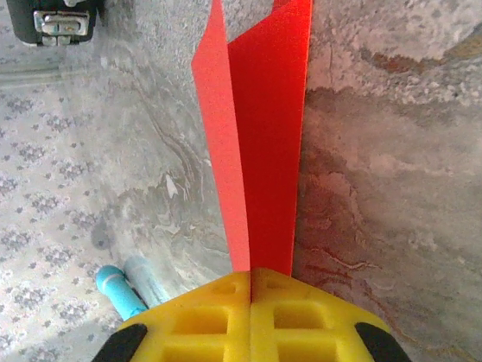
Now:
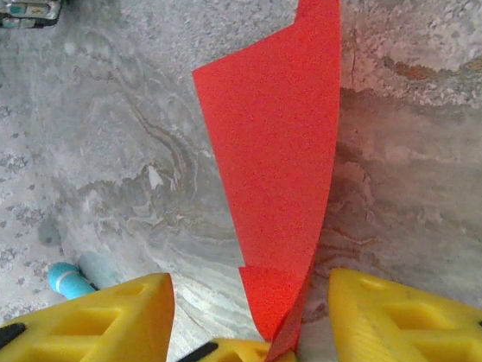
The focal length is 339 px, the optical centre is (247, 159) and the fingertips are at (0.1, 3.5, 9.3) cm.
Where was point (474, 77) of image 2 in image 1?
[462, 66]
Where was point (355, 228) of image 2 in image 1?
[345, 250]
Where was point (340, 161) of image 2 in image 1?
[325, 171]
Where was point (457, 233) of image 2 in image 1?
[454, 264]
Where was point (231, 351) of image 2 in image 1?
out of view
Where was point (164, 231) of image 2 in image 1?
[182, 241]
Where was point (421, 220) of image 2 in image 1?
[413, 245]
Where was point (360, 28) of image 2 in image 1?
[335, 17]
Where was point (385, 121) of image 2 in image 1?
[367, 124]
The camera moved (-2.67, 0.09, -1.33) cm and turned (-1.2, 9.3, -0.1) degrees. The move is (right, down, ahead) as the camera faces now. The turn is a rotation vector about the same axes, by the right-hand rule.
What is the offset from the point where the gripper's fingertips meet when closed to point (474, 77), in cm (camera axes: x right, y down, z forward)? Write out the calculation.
Same point in image 1: (462, 66)
Lens distortion: small
Without the rotation = (462, 66) rotated by (1.2, -9.3, 0.1) degrees = (393, 67)
Parallax in x = 393 - 474 = -81 px
Pixels from centre = 393 - 247 = 146 px
Depth = (focal length * move right - pixels from centre * move ahead) / parallax = (339 * (-2.67) - 146 * (-1.33)) / (-81) = (-905.13 - (-194.18)) / (-81) = -710.95 / (-81) = 8.8 cm
Right of the camera = (x - centre x) * depth / focal length = (474 - 247) * 8.8 / 339 = 5.9 cm
Down from the camera = (y - centre y) * depth / focal length = (77 - 159) * 8.8 / 339 = -2.1 cm
From the fingertips = (right, down, depth) - fingertips = (5.9, -2.1, 8.8) - (0.1, 3.5, 9.3) = (5.8, -5.6, -0.5) cm
Is that point where the fingertips would close? no
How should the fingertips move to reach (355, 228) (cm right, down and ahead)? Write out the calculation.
Same point in image 1: (345, 250)
Lens distortion: small
Without the rotation = (345, 250) rotated by (1.2, -9.3, 0.1) degrees = (287, 240)
Parallax in x = 287 - 355 = -68 px
Pixels from centre = 287 - 247 = 40 px
Depth = (focal length * move right - pixels from centre * move ahead) / parallax = (339 * (-2.67) - 40 * (-1.33)) / (-68) = (-905.13 - (-53.2)) / (-68) = -851.93 / (-68) = 12.5 cm
Right of the camera = (x - centre x) * depth / focal length = (355 - 247) * 12.5 / 339 = 4.0 cm
Down from the camera = (y - centre y) * depth / focal length = (228 - 159) * 12.5 / 339 = 2.5 cm
From the fingertips = (right, down, depth) - fingertips = (4.0, 2.5, 12.5) - (0.1, 3.5, 9.3) = (3.9, -1.0, 3.2) cm
Is that point where the fingertips would close? no
